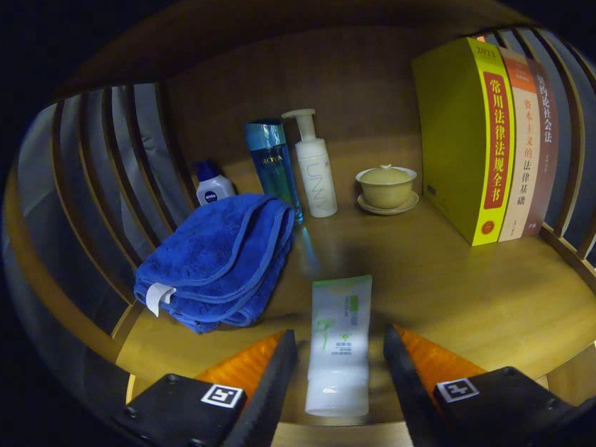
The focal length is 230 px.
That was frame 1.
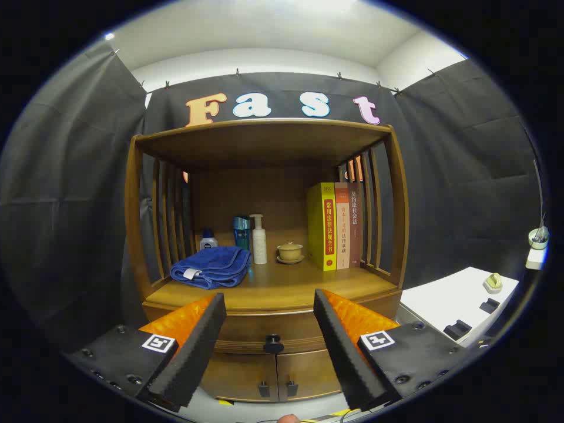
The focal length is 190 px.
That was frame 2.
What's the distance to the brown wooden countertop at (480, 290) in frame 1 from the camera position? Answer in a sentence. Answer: It's 15.5 centimetres away.
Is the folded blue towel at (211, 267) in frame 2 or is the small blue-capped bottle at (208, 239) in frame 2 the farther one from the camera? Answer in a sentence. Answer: The small blue-capped bottle is the more distant one.
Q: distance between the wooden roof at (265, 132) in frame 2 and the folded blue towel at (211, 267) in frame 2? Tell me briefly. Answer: ~37.9 centimetres
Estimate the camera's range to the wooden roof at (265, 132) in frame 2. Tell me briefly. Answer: 39.5 centimetres, roughly.
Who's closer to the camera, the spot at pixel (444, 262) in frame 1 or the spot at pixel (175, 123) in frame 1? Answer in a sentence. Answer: The closer one is the spot at pixel (444, 262) in frame 1.
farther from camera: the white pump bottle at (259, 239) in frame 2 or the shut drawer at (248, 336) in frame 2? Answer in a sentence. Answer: The white pump bottle is the farther one.
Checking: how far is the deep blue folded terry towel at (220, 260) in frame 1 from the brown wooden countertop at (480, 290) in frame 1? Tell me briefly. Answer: roughly 24.5 centimetres
